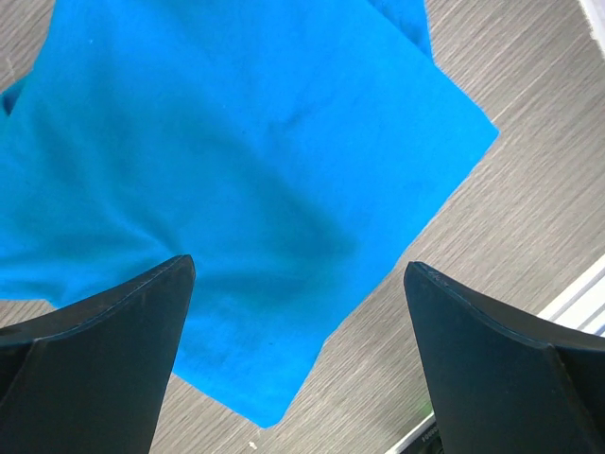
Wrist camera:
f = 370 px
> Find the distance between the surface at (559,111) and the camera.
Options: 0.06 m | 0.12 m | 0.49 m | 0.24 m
0.24 m
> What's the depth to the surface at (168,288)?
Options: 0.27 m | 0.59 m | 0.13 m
0.13 m
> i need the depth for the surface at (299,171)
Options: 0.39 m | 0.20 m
0.20 m
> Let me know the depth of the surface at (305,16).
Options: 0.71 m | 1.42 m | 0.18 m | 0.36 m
0.18 m
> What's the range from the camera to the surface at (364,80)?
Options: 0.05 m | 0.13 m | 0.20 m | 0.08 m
0.20 m
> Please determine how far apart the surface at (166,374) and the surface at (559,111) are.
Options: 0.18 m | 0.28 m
0.28 m
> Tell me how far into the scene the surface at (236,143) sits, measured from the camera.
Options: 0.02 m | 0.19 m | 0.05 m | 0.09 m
0.19 m
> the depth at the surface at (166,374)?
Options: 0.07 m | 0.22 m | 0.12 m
0.12 m
